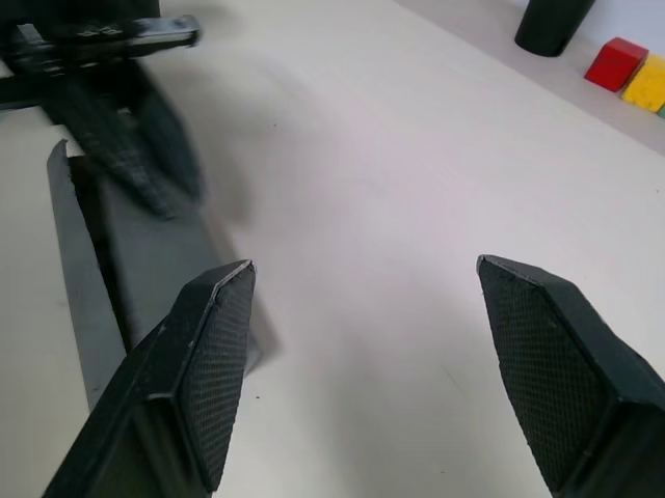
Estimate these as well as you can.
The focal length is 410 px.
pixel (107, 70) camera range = 17.0 centimetres
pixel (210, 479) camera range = 6.8 centimetres
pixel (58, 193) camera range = 18.7 centimetres
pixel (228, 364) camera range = 7.9 centimetres
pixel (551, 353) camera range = 7.0 centimetres
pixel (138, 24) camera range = 17.4 centimetres
